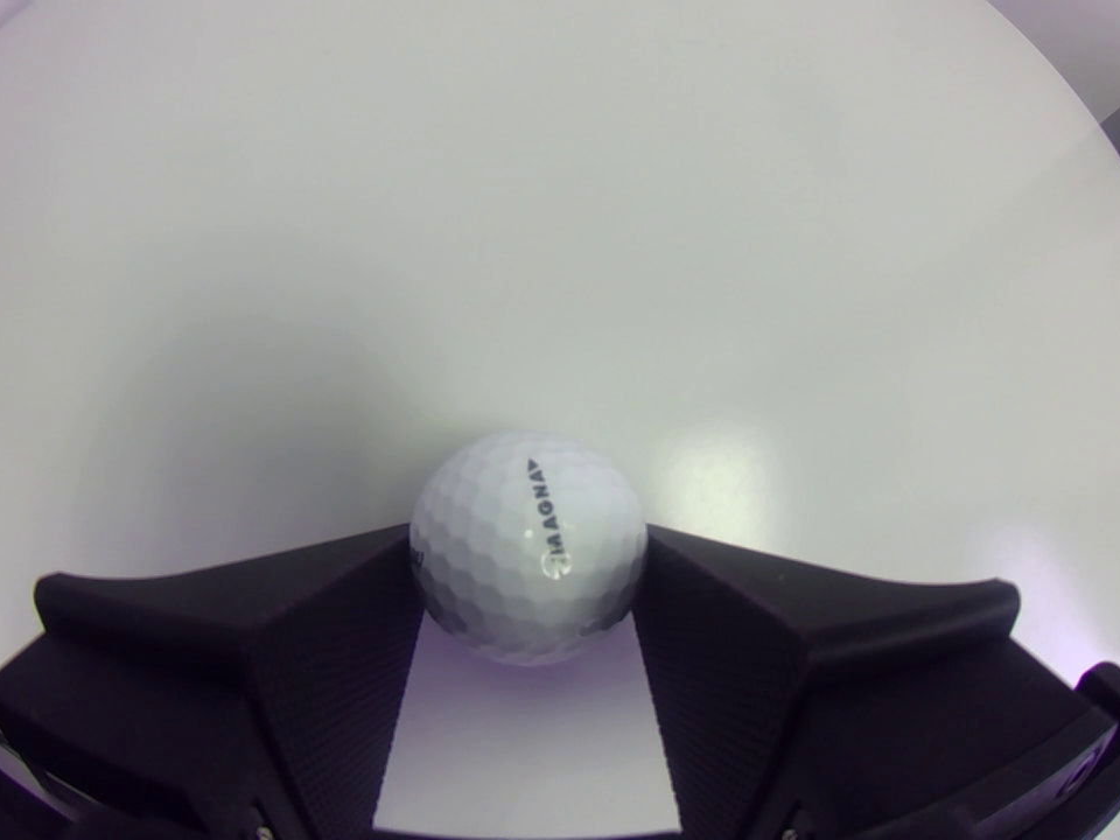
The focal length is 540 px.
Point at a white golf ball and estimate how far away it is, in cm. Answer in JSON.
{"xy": [530, 545], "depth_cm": 10.3}
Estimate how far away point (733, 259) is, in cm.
13.0
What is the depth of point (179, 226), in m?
0.133
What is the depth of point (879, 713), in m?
0.043
